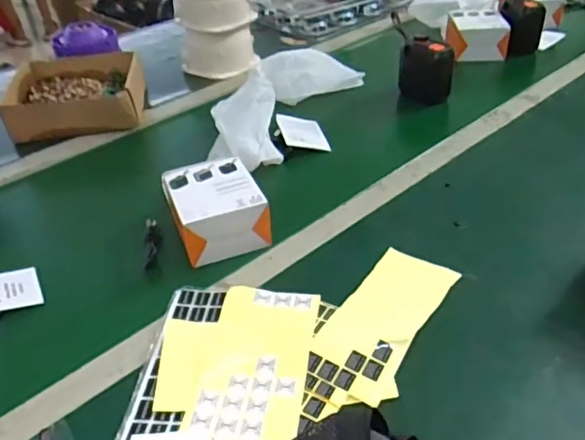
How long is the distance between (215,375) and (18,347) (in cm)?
21.5

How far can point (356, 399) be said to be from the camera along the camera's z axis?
468 mm

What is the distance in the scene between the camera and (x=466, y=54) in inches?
41.27

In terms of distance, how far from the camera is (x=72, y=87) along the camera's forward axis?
3.160 feet

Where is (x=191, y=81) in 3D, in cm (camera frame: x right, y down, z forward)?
(-20.1, -27.4, 109.6)

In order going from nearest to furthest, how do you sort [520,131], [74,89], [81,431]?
[81,431], [520,131], [74,89]

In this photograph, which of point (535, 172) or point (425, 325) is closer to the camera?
point (425, 325)

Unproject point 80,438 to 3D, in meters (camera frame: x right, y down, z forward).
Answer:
(-0.176, 0.181, 0.456)

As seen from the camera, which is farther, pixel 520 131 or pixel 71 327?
pixel 520 131

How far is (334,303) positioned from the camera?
1.840 ft

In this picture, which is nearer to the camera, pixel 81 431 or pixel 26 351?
pixel 81 431

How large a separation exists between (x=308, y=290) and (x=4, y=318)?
1.052ft

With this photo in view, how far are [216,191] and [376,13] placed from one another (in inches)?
34.77

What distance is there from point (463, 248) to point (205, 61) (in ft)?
2.060

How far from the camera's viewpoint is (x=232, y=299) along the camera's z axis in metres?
0.566

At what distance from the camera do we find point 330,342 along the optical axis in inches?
20.13

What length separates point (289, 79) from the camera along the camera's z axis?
0.944m

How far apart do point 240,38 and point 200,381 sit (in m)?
0.754

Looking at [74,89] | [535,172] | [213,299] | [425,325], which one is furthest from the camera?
[74,89]

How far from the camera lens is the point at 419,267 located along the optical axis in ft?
1.960

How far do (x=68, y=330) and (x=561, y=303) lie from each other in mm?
506

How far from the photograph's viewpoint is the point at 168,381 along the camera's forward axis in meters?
0.486

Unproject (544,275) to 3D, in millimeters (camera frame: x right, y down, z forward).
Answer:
(270, 60, 588)
